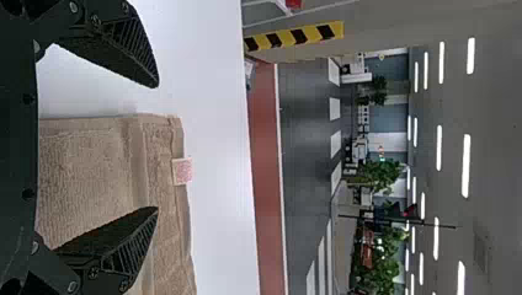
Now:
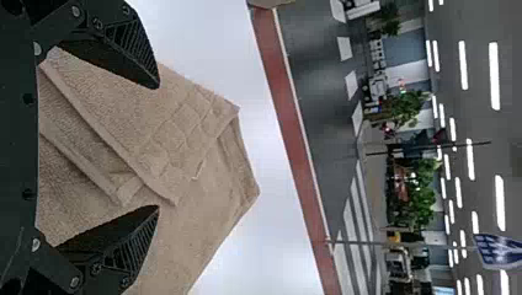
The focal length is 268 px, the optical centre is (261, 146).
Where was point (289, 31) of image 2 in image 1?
[286, 86]
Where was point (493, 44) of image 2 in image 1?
[467, 136]
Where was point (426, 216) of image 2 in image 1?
[387, 288]
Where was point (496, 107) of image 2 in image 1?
[465, 194]
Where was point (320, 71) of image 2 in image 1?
[308, 128]
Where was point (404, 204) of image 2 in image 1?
[367, 271]
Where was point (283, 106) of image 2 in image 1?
[266, 158]
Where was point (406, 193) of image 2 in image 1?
[371, 260]
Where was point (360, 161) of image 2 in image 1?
[331, 221]
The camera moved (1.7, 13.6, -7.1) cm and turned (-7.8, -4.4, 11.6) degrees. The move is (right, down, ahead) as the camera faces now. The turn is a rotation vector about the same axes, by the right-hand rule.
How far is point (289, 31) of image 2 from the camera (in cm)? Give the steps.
Same point in image 1: (286, 86)
Lens distortion: small
Without the rotation = (286, 86) rotated by (7.8, 4.4, -11.6) degrees = (291, 40)
Parallax in y = 40 - 31 = 9 px, too small to triangulate
Depth ≈ 327.2 cm
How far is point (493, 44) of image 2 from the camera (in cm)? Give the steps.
Same point in image 1: (467, 136)
Lens distortion: small
Without the rotation = (467, 136) rotated by (7.8, 4.4, -11.6) degrees = (497, 50)
Parallax in y = 50 - 44 = 6 px, too small to triangulate
Depth ≈ 472.9 cm
